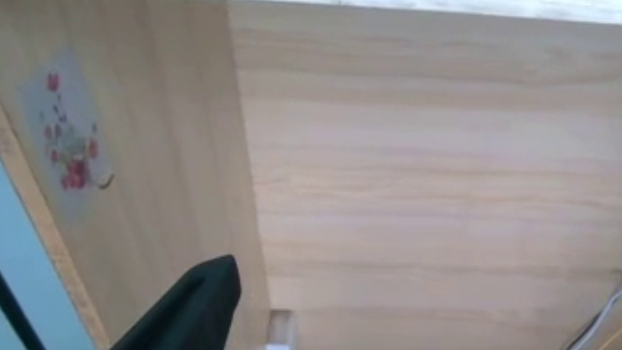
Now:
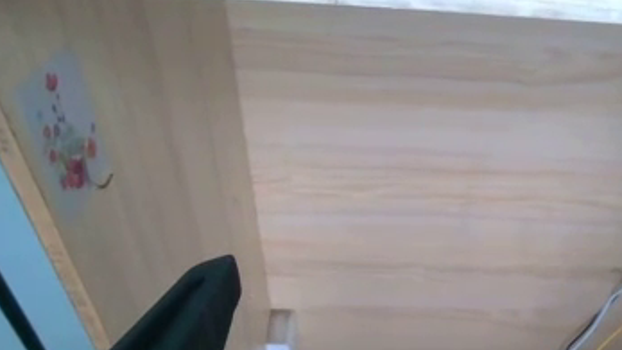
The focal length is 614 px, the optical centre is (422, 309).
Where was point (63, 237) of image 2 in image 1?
[64, 238]
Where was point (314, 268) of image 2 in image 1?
[315, 268]
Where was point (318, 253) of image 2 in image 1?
[318, 254]
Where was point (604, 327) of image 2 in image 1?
[605, 328]
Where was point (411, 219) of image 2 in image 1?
[412, 220]
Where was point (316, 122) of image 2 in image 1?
[317, 123]
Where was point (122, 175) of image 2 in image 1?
[123, 175]
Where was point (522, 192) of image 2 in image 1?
[523, 193]
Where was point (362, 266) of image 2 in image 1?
[363, 266]
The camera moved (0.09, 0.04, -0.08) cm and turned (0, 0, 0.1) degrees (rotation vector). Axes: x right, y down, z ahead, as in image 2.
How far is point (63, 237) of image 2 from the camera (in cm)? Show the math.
Match in image 1: (64, 238)
Lens distortion: small
Without the rotation = (64, 238) rotated by (0, 0, -0.1) degrees = (64, 239)
Parallax in y = 239 - 237 = 2 px, too small to triangulate
Estimated depth ≈ 32.9 cm
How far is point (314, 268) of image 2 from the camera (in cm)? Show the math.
Match in image 1: (315, 268)
Lens distortion: small
Without the rotation = (315, 268) rotated by (0, 0, -0.1) degrees = (315, 268)
Parallax in x = 315 - 314 = 1 px, too small to triangulate
Estimated depth ≈ 99.1 cm
